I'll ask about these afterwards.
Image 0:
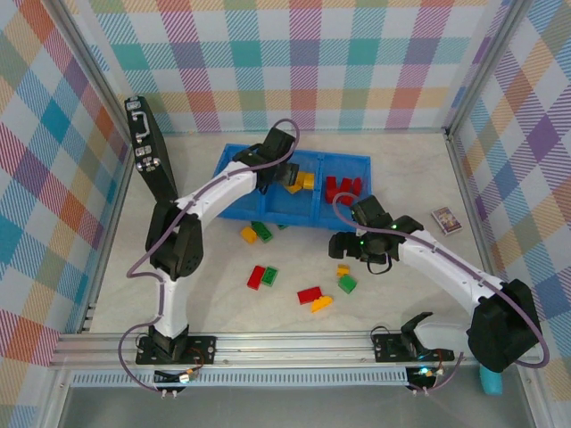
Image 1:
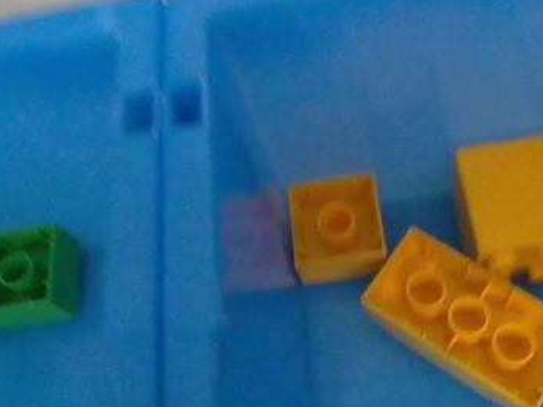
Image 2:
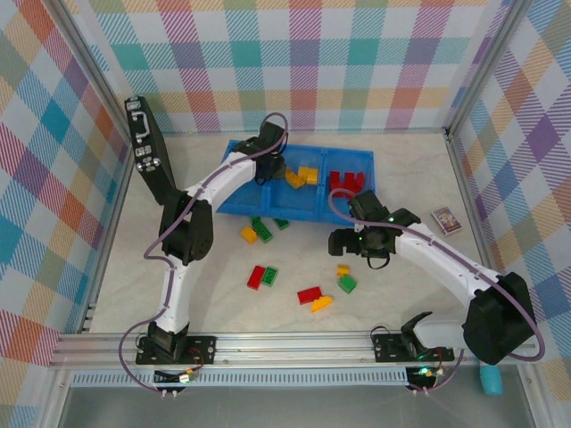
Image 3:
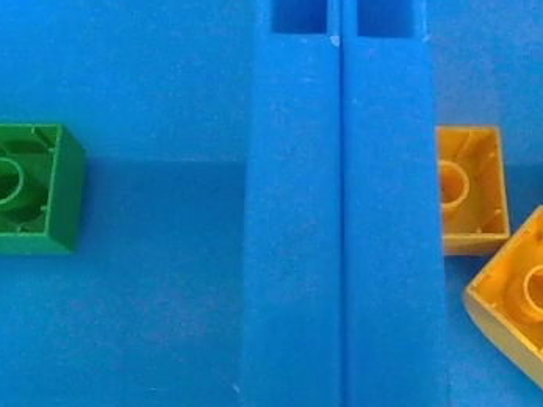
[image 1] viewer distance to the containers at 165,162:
137 mm.
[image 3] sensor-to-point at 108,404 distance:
139 mm.
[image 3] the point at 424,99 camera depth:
69 mm.
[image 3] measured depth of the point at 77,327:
145 mm.
